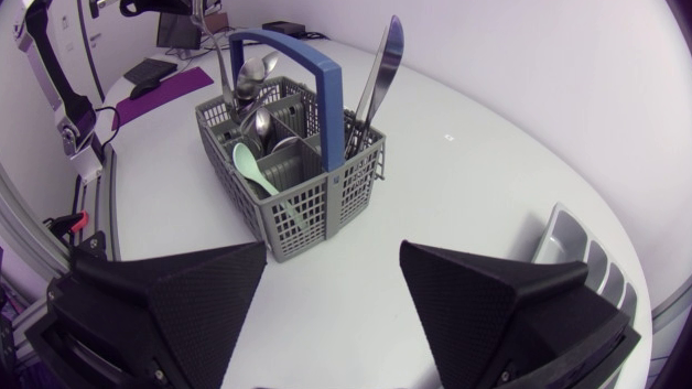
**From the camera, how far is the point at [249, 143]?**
About 10.4in

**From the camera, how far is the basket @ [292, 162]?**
About 10.2in

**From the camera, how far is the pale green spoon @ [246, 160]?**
About 8.5in

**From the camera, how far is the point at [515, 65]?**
About 19.3in

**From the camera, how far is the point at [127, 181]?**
About 13.4in

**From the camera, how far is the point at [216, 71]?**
About 27.1in

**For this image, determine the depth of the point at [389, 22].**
About 27.8in

